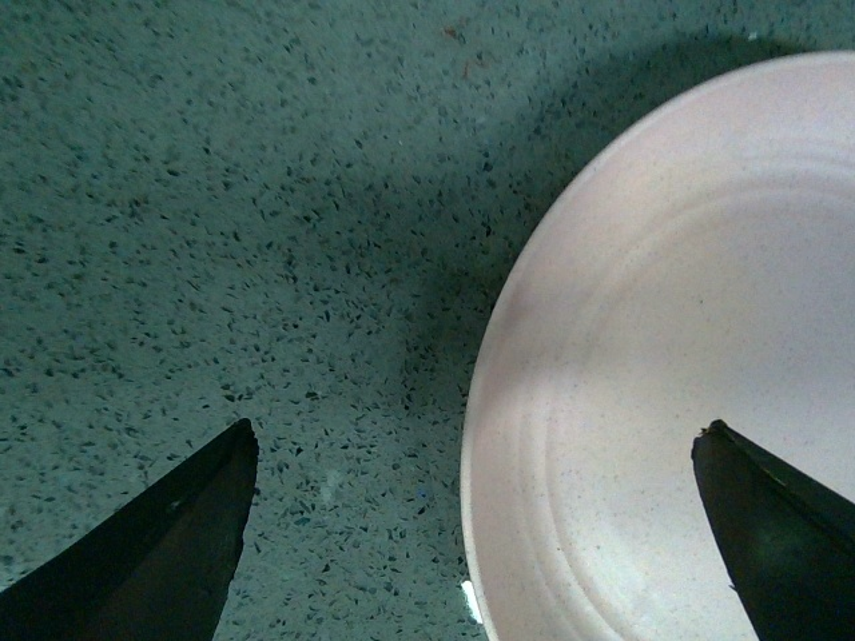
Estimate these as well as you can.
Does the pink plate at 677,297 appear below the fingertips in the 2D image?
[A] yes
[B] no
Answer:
[B] no
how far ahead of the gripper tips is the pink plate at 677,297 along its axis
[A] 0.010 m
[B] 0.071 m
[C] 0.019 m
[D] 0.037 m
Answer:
[B] 0.071 m
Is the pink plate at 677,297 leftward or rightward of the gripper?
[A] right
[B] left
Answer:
[A] right
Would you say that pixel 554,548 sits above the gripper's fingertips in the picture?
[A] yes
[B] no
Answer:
[B] no
